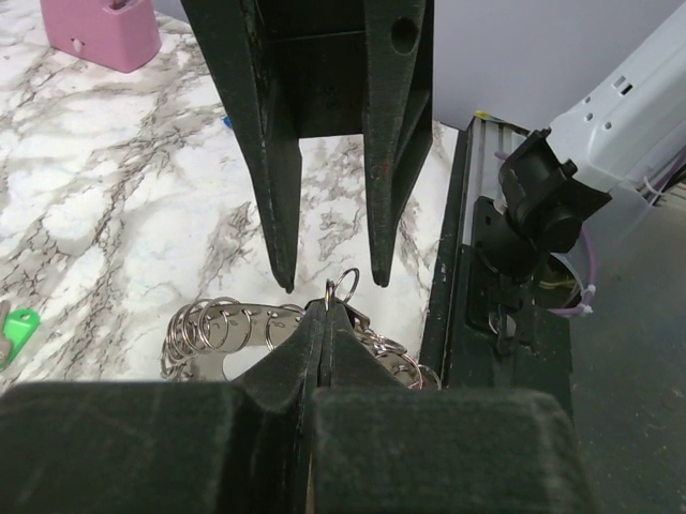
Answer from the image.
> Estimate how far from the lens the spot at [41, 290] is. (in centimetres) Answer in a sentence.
In camera coordinates, the spot at [41, 290] has a depth of 32.4 centimetres.
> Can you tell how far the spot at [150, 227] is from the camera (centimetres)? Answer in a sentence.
In camera coordinates, the spot at [150, 227] has a depth of 38.5 centimetres.
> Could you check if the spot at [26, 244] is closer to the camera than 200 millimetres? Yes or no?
no
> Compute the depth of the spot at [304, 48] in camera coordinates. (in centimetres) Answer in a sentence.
The distance from the camera to the spot at [304, 48] is 15.7 centimetres.
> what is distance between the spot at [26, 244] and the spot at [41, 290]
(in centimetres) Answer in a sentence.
distance from the spot at [26, 244] to the spot at [41, 290] is roughly 5.0 centimetres
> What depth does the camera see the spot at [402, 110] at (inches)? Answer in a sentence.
The spot at [402, 110] is at a depth of 5.2 inches.
